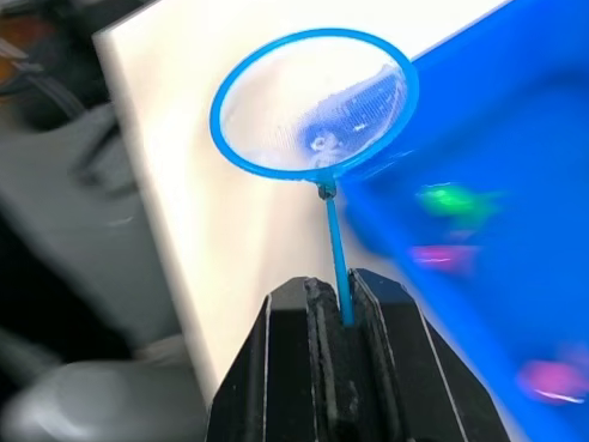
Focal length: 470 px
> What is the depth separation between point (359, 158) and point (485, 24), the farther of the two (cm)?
11.7
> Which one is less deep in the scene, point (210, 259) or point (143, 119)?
point (210, 259)
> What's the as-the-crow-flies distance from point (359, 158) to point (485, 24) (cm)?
17.4
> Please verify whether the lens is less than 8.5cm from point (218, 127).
no
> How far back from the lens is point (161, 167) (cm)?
42.7
